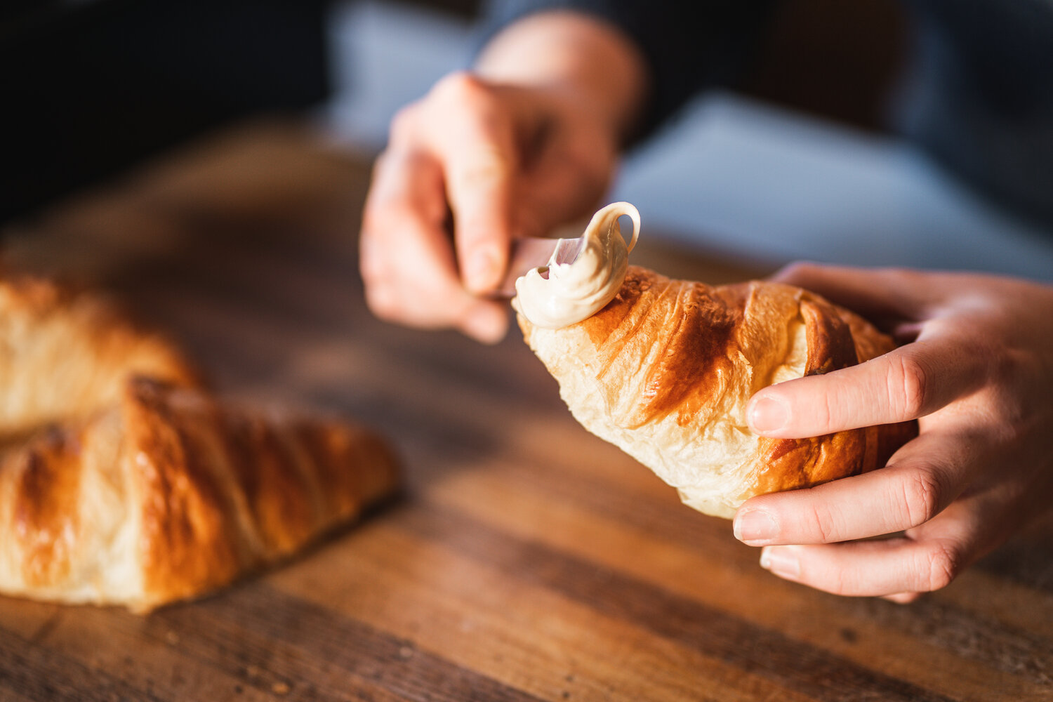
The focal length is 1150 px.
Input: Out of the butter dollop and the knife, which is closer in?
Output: The butter dollop.
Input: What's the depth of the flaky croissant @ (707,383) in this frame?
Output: 316 millimeters.
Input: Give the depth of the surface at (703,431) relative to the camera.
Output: 319 millimeters.
